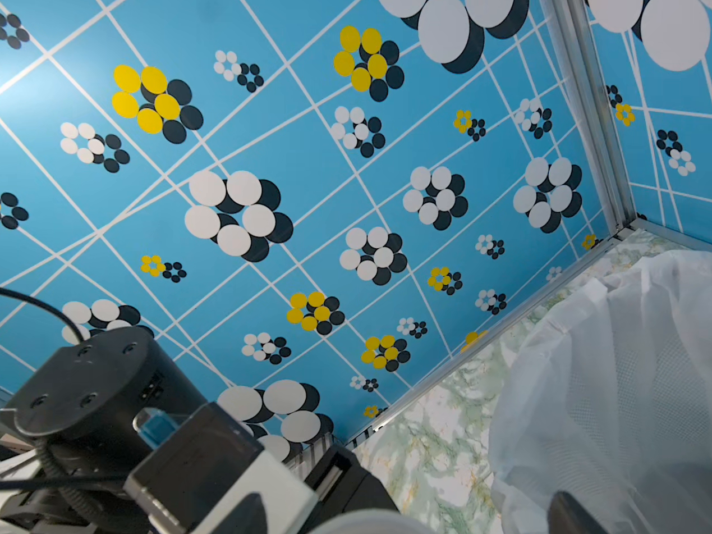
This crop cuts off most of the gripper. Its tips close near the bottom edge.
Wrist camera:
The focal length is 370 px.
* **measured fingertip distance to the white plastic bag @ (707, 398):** 348 millimeters
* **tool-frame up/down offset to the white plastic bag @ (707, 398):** down: 127 millimeters
